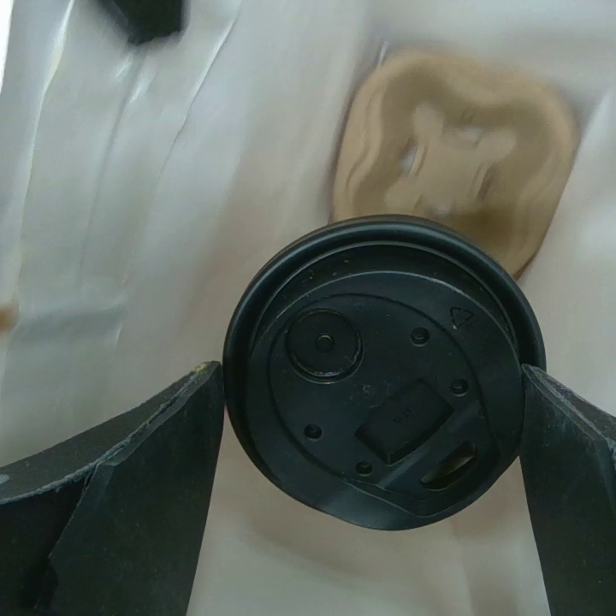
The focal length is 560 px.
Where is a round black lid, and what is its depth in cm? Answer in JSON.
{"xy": [383, 373], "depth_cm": 13.8}
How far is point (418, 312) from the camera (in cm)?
13.4
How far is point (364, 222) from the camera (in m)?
0.138
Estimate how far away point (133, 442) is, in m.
0.092
